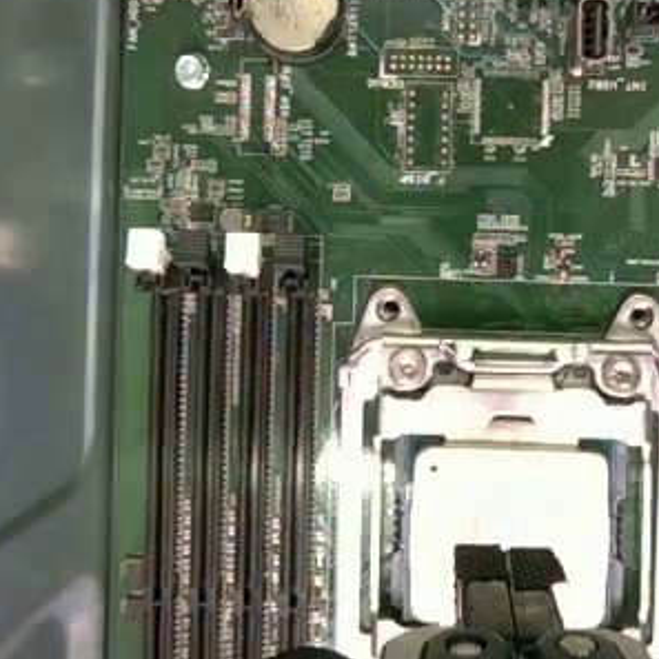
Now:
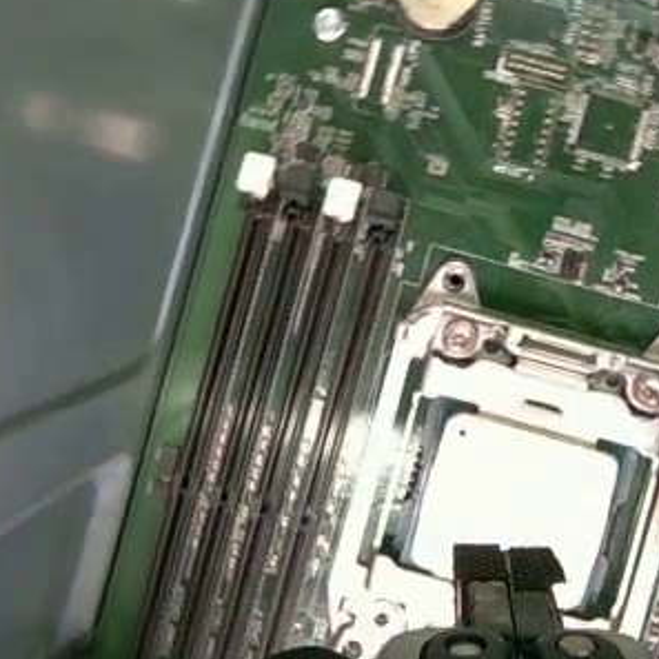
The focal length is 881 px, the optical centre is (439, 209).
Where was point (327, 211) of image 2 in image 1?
[233, 270]
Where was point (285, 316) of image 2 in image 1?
[219, 391]
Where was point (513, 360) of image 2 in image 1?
[469, 378]
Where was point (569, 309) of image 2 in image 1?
[516, 309]
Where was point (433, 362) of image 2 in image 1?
[386, 401]
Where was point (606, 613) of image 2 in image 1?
[635, 617]
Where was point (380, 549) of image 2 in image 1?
[380, 612]
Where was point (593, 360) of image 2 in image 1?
[553, 357]
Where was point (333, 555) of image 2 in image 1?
[334, 630]
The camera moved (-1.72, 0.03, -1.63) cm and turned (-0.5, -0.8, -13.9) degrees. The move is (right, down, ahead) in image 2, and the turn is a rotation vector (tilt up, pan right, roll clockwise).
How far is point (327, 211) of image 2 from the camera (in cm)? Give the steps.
Same point in image 1: (233, 270)
Lens distortion: small
Without the rotation = (233, 270) rotated by (0.5, 0.8, 13.9) degrees = (238, 213)
Parallax in x = 238 - 327 = -89 px
Pixels from centre = 238 - 439 = -201 px
Depth = (focal length × move right - pixels from centre × move ahead) / parallax = (881 × (-1.72) - (-201) × (-1.63)) / (-89) = (-1515.32 - 327.63) / (-89) = -1842.95 / (-89) = 20.7 cm
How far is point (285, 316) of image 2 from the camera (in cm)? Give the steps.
Same point in image 1: (219, 391)
Lens distortion: small
Without the rotation = (219, 391) rotated by (0.5, 0.8, 13.9) degrees = (196, 326)
Parallax in x = 196 - 285 = -89 px
Pixels from centre = 196 - 439 = -243 px
Depth = (focal length × move right - pixels from centre × move ahead) / parallax = (881 × (-1.72) - (-243) × (-1.63)) / (-89) = (-1515.32 - 396.09) / (-89) = -1911.41 / (-89) = 21.5 cm
